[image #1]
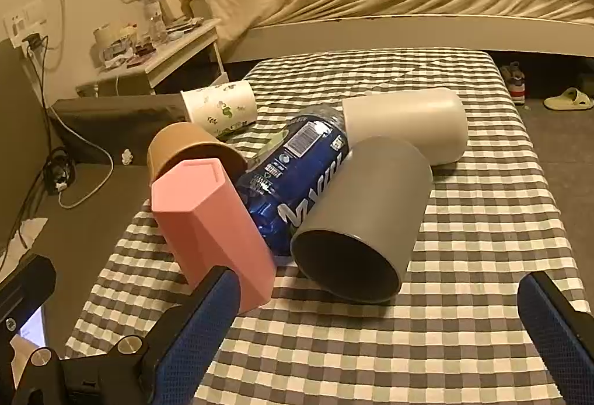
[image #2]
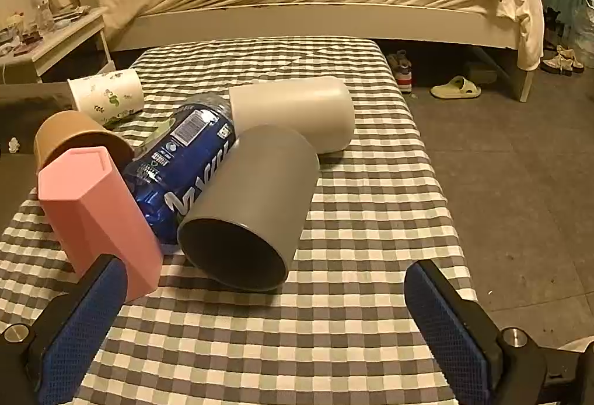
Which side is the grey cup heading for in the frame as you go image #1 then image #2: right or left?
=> left
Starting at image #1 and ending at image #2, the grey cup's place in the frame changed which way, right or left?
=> left
